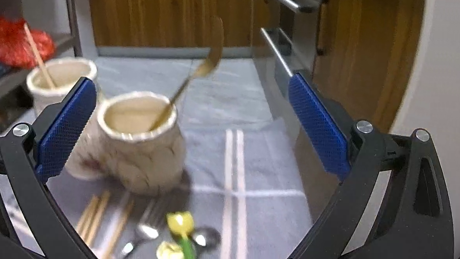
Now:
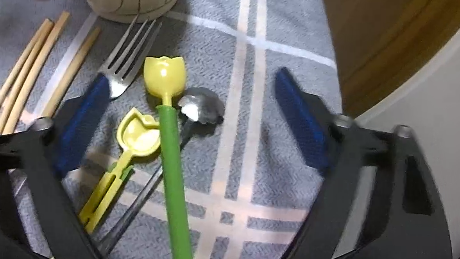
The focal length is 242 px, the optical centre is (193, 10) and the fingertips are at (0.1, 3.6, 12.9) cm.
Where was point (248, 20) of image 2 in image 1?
[232, 181]
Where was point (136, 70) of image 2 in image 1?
[162, 222]
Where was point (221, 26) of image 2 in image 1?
[214, 189]
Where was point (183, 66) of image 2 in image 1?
[191, 216]
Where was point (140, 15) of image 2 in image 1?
[160, 190]
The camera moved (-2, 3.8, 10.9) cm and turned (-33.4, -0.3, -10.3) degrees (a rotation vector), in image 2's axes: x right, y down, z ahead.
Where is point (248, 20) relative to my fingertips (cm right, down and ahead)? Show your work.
In image 1: (232, 181)
Lens distortion: large, but it mostly cancels out here
Corrected for the turn = (232, 181) rotated by (33.4, 0.3, 10.3) degrees = (212, 22)
Disparity in x = 212 - 248 = -36 px
Pixels from centre = 212 - 193 = 19 px
Depth = (focal length * move right - pixels from centre * move ahead) / disparity = (242 * (-2) - 19 * 10.9) / (-36) = (-484 - 207.1) / (-36) = -691.1 / (-36) = 19.2 cm
Right of the camera = (x - centre x) * depth / focal length = (248 - 193) * 19.2 / 242 = 4.4 cm
Down from the camera = (y - centre y) * depth / focal length = (20 - 10) * 19.2 / 242 = 0.8 cm
From the fingertips = (right, down, depth) - fingertips = (4.4, 0.8, 19.2) - (0.1, 3.6, 12.9) = (4.3, -2.8, 6.3) cm
Between the fingers? no
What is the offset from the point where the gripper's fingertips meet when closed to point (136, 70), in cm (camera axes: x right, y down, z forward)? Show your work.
In image 1: (162, 222)
Lens distortion: too large to triangulate
Depth by eye ≈ 14.5 cm
Right of the camera ≈ -3.6 cm
Down from the camera ≈ 3.8 cm
From the fingertips = (right, down, depth) - fingertips = (-3.6, 3.8, 14.5) - (0.1, 3.6, 12.9) = (-3.7, 0.2, 1.6) cm
Between the fingers? no
